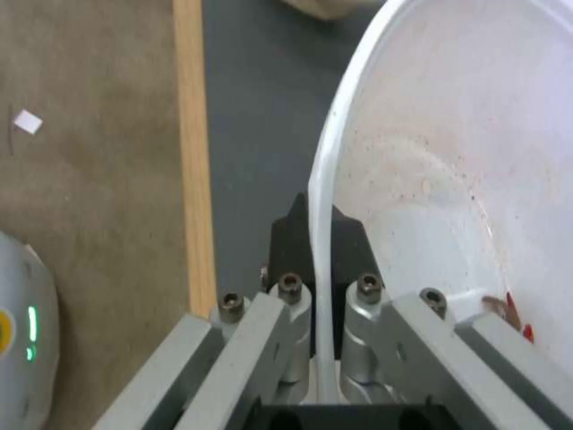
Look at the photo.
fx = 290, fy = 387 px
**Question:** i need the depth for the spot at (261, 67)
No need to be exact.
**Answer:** 35 cm

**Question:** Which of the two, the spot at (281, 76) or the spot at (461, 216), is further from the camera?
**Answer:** The spot at (281, 76)

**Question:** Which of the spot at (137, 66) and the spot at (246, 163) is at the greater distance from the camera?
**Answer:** The spot at (137, 66)

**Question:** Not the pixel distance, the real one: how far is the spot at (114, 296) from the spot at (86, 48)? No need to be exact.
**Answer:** 72 cm

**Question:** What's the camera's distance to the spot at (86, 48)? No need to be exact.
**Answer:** 108 cm

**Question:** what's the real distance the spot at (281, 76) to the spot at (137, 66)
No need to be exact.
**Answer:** 105 cm

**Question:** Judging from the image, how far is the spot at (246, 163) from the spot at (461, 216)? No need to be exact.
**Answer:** 20 cm

